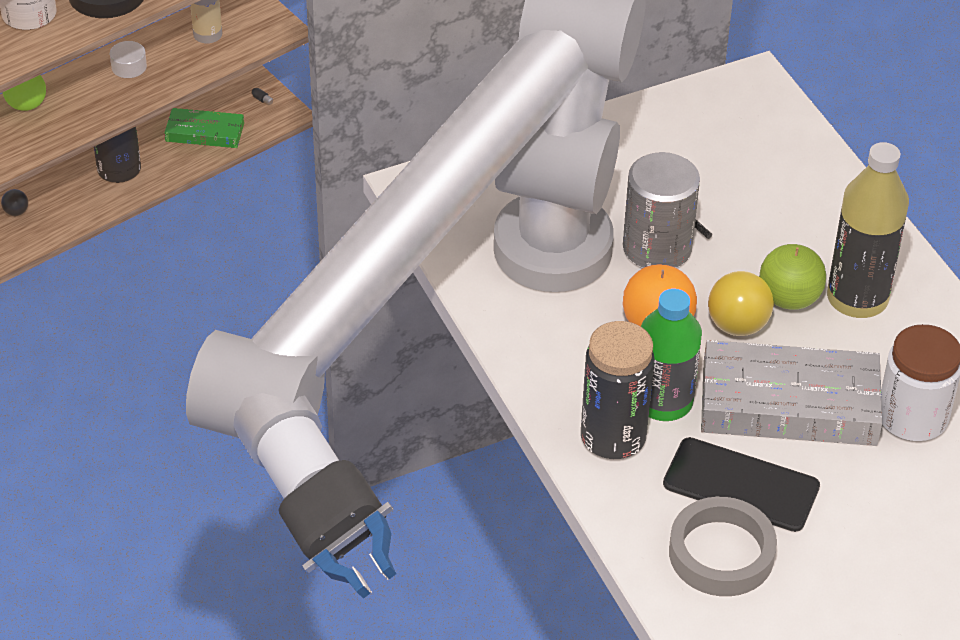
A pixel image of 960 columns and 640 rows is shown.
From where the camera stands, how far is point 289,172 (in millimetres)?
3588

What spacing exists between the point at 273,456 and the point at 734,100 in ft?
2.585

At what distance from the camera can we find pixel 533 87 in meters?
2.322

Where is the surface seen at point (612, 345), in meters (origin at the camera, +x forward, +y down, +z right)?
(2.244, 0.024, 0.125)

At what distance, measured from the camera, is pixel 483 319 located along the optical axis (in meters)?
2.455

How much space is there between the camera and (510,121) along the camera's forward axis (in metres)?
2.315

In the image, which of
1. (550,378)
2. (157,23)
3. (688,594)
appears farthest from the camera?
(157,23)

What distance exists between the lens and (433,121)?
2.746 meters

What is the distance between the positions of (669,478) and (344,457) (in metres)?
0.882

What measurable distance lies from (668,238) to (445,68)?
0.385 metres

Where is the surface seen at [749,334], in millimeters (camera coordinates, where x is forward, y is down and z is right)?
(2423, 15, 275)

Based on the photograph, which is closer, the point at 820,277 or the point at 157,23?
the point at 820,277

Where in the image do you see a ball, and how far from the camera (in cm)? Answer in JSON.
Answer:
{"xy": [740, 303], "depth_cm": 239.6}

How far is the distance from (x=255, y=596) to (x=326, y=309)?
0.883 m

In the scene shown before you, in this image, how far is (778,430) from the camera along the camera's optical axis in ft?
7.679

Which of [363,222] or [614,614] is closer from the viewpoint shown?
[363,222]

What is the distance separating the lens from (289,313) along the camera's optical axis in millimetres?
2262

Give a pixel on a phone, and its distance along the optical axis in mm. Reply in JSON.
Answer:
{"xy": [742, 482], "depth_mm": 2301}

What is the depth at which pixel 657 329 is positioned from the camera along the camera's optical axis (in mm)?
2289
